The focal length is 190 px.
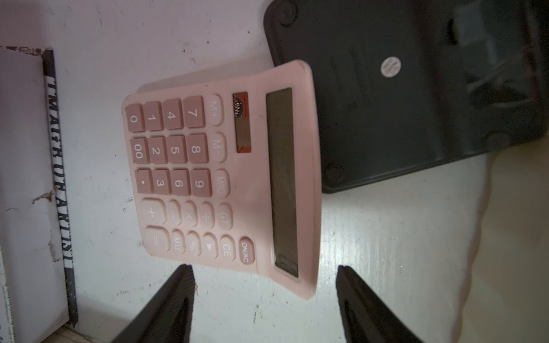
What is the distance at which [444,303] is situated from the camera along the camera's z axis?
0.14m

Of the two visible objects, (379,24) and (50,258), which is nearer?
(379,24)

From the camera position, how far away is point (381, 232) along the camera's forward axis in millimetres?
138

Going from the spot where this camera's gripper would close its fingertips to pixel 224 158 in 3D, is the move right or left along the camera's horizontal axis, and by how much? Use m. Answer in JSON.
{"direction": "left", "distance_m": 0.030}

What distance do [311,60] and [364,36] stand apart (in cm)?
2.9

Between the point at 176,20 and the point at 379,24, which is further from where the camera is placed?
the point at 176,20

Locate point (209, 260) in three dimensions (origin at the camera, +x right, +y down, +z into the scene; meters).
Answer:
(-0.045, 0.059, 0.131)

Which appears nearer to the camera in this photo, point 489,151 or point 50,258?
point 489,151

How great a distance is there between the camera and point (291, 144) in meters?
0.09

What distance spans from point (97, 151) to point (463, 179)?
277 mm

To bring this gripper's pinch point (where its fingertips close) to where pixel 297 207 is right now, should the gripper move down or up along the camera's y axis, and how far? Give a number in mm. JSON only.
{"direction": "up", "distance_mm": 32}

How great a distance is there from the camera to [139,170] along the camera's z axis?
0.14 meters

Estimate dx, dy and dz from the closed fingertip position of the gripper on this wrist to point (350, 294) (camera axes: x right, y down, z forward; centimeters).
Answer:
(3.4, 0.3, -0.8)

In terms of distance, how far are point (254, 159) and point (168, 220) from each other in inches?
3.09

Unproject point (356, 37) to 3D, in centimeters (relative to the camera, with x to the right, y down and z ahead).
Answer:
(4.4, -6.7, 10.3)

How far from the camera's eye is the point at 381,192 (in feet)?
0.44

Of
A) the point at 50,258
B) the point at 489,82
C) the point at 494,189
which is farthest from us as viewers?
the point at 50,258

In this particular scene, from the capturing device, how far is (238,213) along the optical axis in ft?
0.39

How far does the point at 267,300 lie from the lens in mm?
161

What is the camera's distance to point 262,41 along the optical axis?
5.12 inches

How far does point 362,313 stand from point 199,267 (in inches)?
5.42

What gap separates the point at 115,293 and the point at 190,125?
0.19 meters

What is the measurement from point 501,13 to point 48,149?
0.31m

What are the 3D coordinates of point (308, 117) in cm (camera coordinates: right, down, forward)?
(1.5, -2.2, 8.7)

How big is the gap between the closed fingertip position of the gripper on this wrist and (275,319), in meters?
0.10

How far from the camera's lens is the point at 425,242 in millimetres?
134

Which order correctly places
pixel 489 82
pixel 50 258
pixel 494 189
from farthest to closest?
pixel 50 258
pixel 494 189
pixel 489 82
